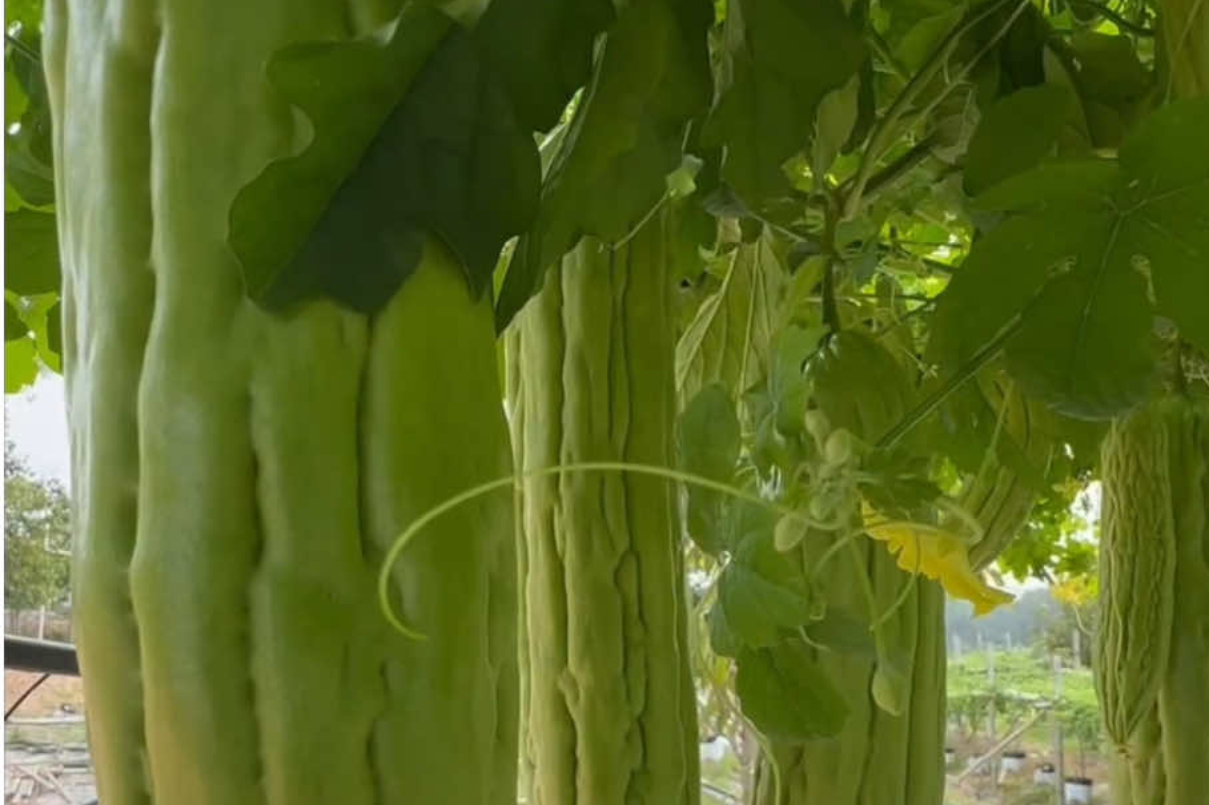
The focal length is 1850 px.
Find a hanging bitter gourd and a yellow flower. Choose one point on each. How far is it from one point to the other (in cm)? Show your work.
Hanging bitter gourd: at (266, 571), depth: about 31.8 cm
Yellow flower: at (934, 558), depth: about 47.2 cm
Difference in the image plane: about 13.6 cm
Depth difference = 47.2 - 31.8 = 15.4 cm
Total distance = sqrt(difference in the image plane^2 + depth difference^2) = sqrt(13.6^2 + 15.4^2) = 20.5 cm
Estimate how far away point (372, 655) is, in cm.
32.0
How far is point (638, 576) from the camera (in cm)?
59.1
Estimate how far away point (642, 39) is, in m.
0.385
